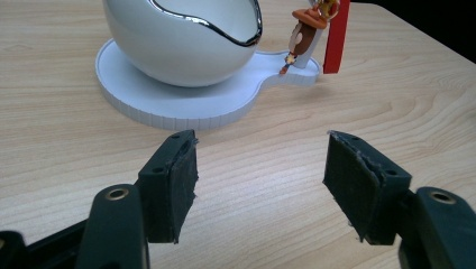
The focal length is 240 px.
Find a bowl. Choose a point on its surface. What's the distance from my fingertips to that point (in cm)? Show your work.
Where the fingertips would meet: pixel (258, 150), depth ≈ 11.4 cm
Bowl: pixel (179, 38), depth ≈ 16.9 cm
Forward = object depth − fingertip depth = 16.9 − 11.4 = 5.5 cm
Right of the fingertips ≈ -5.1 cm
Down from the fingertips ≈ -7.4 cm
Total distance = √(forward² + right² + down²) = √(5.5² + (-5.1)² + (-7.4)²) = 10.5 cm
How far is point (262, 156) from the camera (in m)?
0.22
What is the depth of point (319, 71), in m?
0.31
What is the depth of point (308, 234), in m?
0.18
